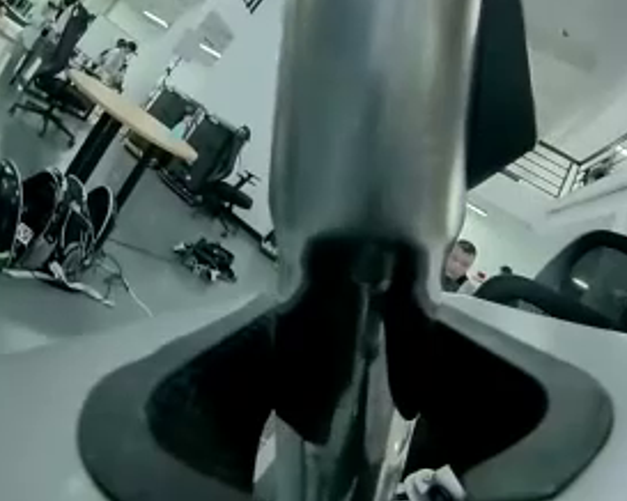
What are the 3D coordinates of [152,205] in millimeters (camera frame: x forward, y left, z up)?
(3298, 1576, 371)

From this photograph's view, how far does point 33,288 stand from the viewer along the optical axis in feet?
4.463

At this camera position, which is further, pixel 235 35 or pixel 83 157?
pixel 235 35

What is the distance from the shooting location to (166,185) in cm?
424.6

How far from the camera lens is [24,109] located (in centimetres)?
263.6

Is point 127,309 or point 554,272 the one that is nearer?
point 554,272

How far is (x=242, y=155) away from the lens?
189.04 inches

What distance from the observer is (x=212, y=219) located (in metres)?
4.276

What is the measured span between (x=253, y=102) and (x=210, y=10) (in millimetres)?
1607

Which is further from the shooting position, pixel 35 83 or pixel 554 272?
pixel 35 83

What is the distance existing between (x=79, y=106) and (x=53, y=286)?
2212 mm

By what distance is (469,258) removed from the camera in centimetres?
218.5

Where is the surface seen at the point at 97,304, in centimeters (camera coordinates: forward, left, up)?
(161.3, 102.1, -30.9)

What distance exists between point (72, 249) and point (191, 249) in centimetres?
127.1

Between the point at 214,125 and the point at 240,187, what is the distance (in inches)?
34.64

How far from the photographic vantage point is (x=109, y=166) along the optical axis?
3.353m

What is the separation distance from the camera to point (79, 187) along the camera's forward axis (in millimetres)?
1515

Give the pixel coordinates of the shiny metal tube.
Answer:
(382,3)
